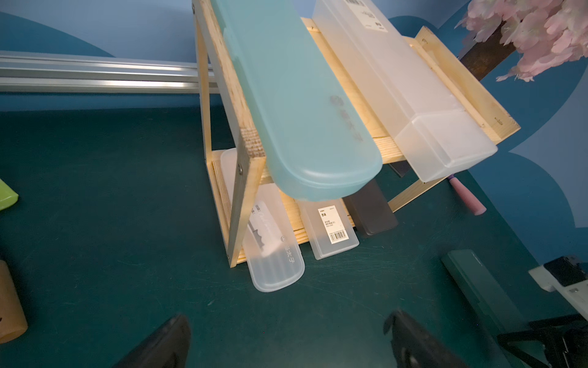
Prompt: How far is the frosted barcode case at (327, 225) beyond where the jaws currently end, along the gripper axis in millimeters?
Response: 191 mm.

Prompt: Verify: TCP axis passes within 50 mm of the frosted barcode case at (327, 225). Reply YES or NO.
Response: NO.

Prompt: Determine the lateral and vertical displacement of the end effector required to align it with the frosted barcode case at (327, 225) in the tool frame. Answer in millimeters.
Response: 55 mm to the right and 87 mm down.

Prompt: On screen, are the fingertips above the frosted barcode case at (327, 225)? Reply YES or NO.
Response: NO.

